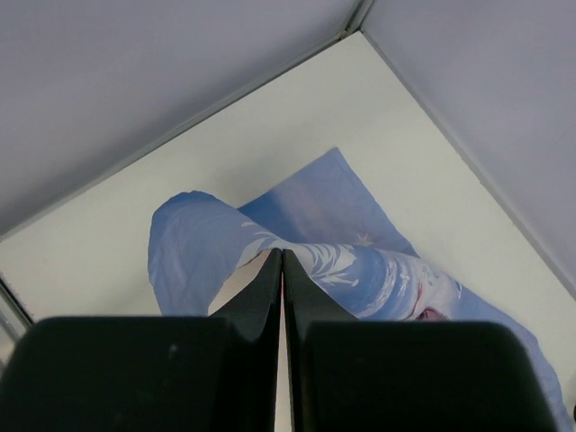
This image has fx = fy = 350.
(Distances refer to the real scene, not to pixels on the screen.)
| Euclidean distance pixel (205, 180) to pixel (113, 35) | 0.234 m. |
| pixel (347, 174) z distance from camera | 0.593 m. |
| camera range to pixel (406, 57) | 0.645 m. |
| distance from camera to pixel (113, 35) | 0.347 m. |
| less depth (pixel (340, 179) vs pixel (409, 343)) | Pixel (409, 343). |
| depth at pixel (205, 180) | 0.539 m. |
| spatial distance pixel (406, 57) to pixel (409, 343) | 0.715 m. |
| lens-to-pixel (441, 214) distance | 0.619 m. |
